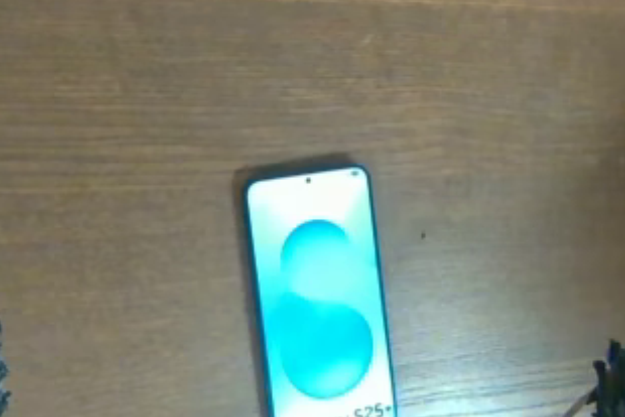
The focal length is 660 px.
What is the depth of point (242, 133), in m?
0.371
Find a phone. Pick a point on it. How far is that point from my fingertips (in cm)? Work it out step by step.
Where the fingertips would meet: pixel (307, 371), depth ≈ 9.5 cm
Phone: pixel (309, 210), depth ≈ 37.2 cm
Ahead = object depth − fingertip depth = 37.2 − 9.5 = 27.7 cm
Right of the fingertips ≈ -0.1 cm
Down from the fingertips ≈ 0.6 cm
Total distance = √(ahead² + right² + down²) = √(27.7² + (-0.1)² + 0.6²) = 27.7 cm
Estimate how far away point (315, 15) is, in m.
0.388
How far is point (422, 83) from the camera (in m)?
0.410
